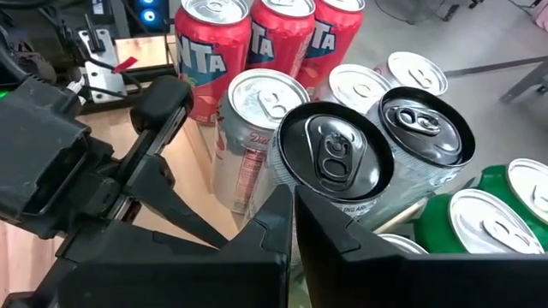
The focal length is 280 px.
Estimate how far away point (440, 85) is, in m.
0.229
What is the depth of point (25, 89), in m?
0.123
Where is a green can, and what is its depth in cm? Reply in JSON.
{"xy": [468, 223], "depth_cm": 15.3}
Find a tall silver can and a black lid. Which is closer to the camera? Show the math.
Tall silver can: pixel (265, 93), depth ≈ 18.0 cm
Black lid: pixel (337, 157), depth ≈ 11.9 cm
Compare the depths: 11.9 < 18.0
Answer: black lid
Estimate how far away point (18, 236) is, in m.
0.334
